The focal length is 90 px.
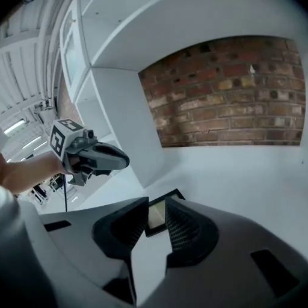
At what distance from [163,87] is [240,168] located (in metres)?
0.52

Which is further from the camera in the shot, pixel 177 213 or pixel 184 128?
pixel 184 128

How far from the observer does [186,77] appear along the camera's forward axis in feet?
1.08

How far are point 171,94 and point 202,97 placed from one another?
0.15 meters

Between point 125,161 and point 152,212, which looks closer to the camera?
point 125,161

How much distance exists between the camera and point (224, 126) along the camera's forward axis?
0.35 meters

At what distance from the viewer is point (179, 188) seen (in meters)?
0.33

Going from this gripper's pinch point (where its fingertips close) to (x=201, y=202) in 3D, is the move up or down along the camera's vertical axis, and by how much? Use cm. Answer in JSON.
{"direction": "down", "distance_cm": 10.4}

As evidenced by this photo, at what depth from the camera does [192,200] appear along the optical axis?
26.9 cm

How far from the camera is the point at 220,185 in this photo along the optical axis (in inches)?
10.55

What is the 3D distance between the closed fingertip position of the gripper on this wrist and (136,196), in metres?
0.30

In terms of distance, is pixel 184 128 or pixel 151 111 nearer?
pixel 184 128

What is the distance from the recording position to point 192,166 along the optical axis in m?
0.41

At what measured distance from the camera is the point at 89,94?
335 mm

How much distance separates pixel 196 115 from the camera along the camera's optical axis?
15.81 inches

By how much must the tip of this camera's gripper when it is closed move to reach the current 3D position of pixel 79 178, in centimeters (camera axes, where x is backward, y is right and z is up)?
(-8.1, -18.2, -1.2)

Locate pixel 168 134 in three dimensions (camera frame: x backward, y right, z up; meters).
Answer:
(-0.544, 0.090, 0.120)

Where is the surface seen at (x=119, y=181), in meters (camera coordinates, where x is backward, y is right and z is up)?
(-0.503, -0.199, -0.160)

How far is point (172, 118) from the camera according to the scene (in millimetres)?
476

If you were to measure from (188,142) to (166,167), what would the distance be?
19.0 cm

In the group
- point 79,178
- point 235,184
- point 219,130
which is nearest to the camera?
point 79,178

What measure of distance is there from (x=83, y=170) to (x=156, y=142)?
347 millimetres

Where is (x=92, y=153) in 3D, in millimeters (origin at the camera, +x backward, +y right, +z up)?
(-170, -128, 2)

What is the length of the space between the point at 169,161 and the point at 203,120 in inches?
11.30

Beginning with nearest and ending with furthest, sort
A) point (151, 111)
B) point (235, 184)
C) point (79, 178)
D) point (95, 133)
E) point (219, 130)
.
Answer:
point (79, 178), point (235, 184), point (219, 130), point (95, 133), point (151, 111)

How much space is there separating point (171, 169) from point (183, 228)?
381 mm

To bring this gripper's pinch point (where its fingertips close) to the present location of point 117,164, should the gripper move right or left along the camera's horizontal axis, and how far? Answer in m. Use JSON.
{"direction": "left", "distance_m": 0.073}
